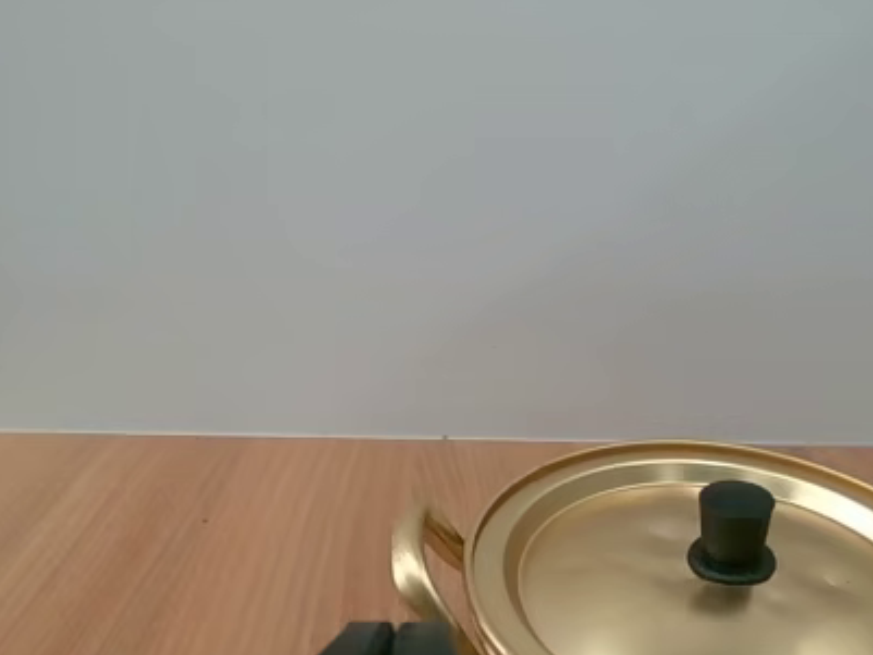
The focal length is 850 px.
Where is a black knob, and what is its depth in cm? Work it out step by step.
Position in the image: (732, 555)
Opposite edges: (731, 482), (731, 584)
Span in pixels = 584 - 482 = 102 px
Physical span ≈ 3.2 cm
Distance = focal length × physical span / span in pixels = 850 × 3.2 / 102 = 26.7 cm
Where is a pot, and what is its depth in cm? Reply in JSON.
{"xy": [728, 643], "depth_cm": 24.3}
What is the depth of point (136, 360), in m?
0.487
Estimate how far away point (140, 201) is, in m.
0.441
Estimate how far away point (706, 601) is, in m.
0.256
